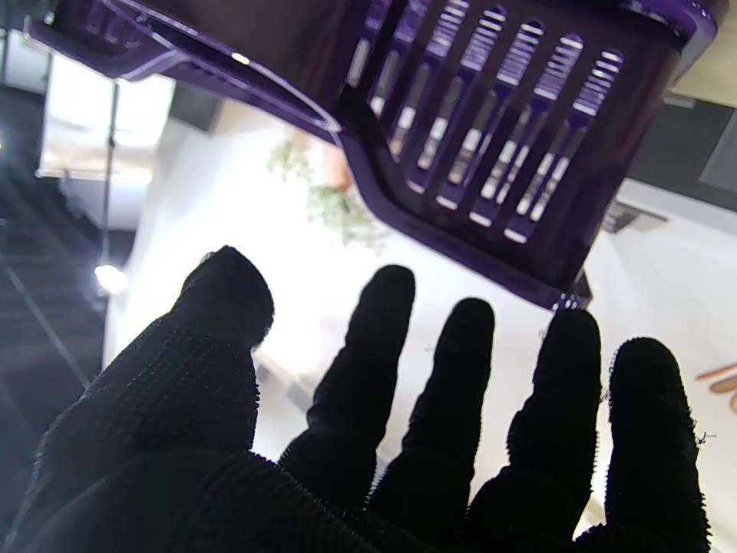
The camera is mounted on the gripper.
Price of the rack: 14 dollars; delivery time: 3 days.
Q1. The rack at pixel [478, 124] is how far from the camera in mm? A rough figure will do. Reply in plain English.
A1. That's 215 millimetres.

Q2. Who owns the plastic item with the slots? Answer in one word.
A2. Unknown

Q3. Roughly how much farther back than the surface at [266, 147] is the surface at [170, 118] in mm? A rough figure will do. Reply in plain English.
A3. That's about 230 millimetres.

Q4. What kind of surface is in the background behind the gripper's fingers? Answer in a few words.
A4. A bright white surface

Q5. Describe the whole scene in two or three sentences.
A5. A black, fabric-covered robot hand reaches up from the bottom of the view with its fingers spread. Above it is a shiny purple plastic rack with long slots, and behind is a bright white surface with a blurry green plant. The left side of the background is dark, with a bright light showing.

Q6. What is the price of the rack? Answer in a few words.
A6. 14 dollars

